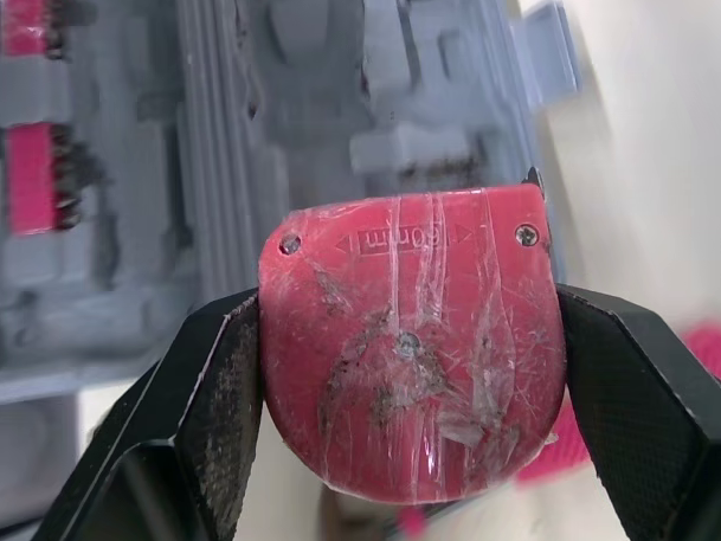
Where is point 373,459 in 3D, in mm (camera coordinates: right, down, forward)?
(2, 34, 82)

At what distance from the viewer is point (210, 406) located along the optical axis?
64mm

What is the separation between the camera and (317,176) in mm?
183

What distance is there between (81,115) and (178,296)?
8.7 cm

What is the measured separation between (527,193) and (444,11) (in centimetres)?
14.2

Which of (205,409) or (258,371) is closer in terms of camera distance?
(205,409)

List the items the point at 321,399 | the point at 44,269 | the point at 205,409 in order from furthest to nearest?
the point at 44,269 → the point at 321,399 → the point at 205,409

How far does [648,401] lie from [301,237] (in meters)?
0.065

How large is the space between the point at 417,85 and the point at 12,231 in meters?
0.174

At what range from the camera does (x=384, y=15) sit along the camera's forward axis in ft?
0.656

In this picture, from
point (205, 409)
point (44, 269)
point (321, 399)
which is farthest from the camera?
point (44, 269)

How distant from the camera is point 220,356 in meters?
0.070

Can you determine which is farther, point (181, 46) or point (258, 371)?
point (181, 46)

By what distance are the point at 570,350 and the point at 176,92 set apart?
0.182 metres

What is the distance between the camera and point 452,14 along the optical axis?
0.648 feet

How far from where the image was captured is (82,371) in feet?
0.574

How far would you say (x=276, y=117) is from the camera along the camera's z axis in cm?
18.6

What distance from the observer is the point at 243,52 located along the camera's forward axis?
0.632 feet

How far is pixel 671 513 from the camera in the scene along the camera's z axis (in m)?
0.060

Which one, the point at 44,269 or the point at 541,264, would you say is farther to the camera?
the point at 44,269

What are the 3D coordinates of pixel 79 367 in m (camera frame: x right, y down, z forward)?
(-0.107, 0.037, 0.176)

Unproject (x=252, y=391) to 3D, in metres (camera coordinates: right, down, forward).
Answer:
(-0.020, 0.023, 0.087)

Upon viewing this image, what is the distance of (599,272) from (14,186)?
9.23 inches
